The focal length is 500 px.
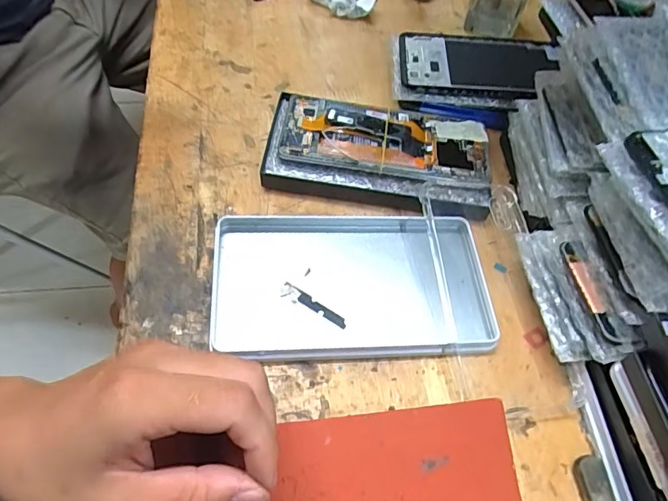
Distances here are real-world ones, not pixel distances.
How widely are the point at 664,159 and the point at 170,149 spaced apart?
32.5 cm

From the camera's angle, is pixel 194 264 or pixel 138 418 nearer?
pixel 138 418

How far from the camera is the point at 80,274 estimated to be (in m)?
1.046

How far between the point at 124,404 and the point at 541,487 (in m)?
0.231

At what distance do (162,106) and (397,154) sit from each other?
197 mm

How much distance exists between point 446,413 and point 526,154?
195 mm

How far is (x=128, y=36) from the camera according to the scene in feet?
2.480

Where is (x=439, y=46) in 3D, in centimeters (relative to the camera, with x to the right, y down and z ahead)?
(9.2, -17.8, 43.5)

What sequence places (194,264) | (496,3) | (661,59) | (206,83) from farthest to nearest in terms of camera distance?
(496,3), (206,83), (194,264), (661,59)

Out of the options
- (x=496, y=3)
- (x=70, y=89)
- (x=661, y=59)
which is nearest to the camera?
(x=661, y=59)

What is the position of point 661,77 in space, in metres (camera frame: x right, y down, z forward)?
(0.179, -0.095, 0.271)

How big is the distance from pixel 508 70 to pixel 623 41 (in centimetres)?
17.2

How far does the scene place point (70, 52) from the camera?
2.077ft

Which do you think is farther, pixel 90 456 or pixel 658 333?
pixel 658 333

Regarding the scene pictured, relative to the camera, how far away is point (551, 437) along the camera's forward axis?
0.298 metres

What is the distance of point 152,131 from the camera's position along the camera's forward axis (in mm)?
392

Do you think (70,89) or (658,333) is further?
(70,89)

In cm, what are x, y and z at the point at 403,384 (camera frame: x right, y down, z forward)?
(4.3, 8.3, 30.7)

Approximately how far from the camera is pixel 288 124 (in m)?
0.388

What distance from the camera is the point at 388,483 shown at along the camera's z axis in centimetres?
26.9

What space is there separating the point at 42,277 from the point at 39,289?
27 millimetres

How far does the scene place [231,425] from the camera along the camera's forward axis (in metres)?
0.210

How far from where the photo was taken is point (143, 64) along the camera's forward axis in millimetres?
782
